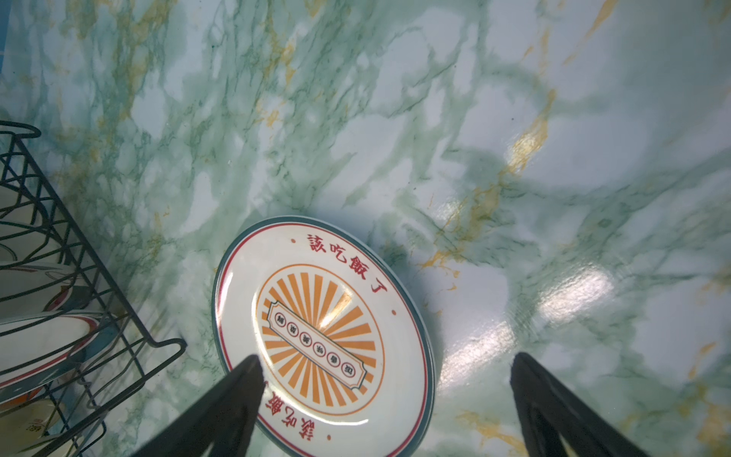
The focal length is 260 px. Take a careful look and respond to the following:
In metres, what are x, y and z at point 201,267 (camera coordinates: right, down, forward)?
(-0.167, 0.038, 0.229)

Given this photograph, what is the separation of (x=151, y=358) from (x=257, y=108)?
0.969 ft

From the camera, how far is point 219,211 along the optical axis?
210 mm

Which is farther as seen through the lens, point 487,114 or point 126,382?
point 126,382

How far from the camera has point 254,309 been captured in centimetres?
20.5

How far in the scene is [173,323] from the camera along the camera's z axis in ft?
0.847

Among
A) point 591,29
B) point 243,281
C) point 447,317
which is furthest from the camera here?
point 243,281

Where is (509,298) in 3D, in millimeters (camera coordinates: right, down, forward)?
(68, 40, 142)

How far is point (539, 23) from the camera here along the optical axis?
0.385 feet

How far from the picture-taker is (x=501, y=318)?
5.70 inches

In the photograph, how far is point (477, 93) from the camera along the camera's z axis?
0.428 ft

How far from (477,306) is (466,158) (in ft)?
0.260

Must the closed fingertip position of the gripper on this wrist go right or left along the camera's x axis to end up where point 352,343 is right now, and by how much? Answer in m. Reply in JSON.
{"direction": "left", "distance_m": 0.022}

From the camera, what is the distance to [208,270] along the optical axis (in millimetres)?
227

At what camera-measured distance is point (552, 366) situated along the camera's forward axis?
0.139 m

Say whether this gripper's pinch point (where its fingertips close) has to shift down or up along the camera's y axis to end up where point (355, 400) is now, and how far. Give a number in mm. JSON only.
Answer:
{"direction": "down", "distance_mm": 72}

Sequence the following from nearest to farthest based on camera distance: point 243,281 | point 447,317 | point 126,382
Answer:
1. point 447,317
2. point 243,281
3. point 126,382

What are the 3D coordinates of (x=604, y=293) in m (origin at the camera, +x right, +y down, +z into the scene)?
(0.107, 0.033, 0.126)

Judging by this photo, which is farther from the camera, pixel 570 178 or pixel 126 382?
pixel 126 382

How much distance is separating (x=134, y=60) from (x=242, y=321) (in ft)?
0.734

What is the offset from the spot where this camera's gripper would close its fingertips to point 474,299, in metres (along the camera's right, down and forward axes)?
(0.052, -0.008, 0.054)

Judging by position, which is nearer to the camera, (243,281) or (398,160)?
(398,160)

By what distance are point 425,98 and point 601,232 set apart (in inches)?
4.24

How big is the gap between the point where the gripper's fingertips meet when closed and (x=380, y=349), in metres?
0.082

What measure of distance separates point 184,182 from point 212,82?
8.4cm

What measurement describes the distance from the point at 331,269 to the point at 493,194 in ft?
0.363

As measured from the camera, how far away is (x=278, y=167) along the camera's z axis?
0.182m
